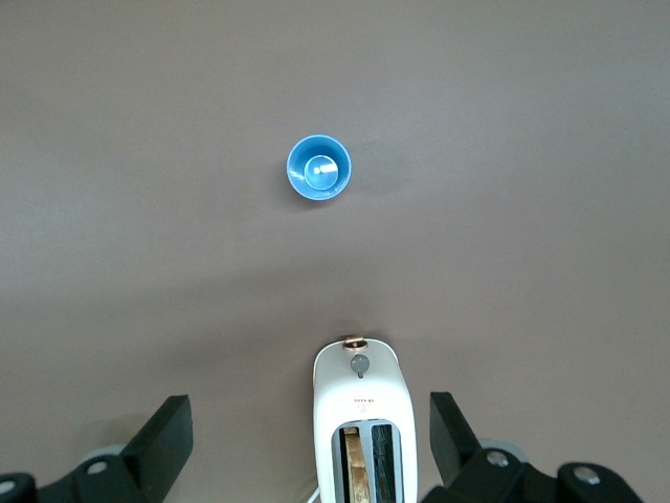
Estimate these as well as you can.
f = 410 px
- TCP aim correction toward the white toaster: 4.7 centimeters right, then 18.1 centimeters down.
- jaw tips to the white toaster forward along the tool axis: 32.4 centimeters.
